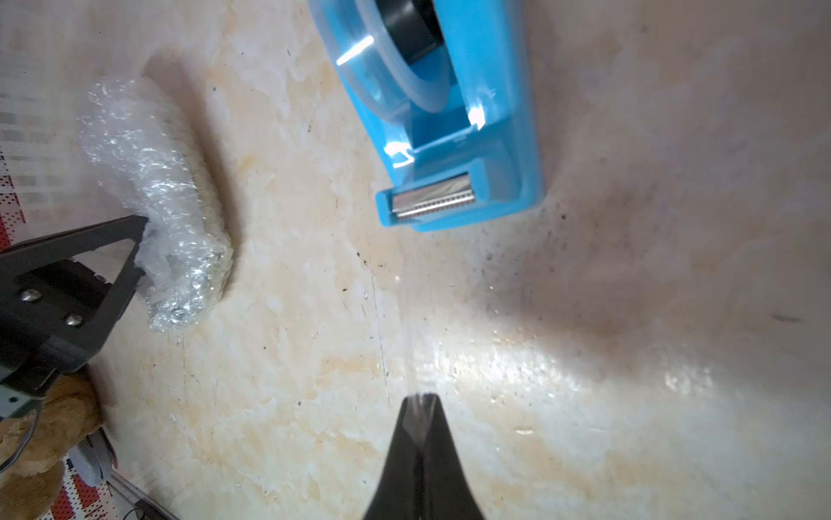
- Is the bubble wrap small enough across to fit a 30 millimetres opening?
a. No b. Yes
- a
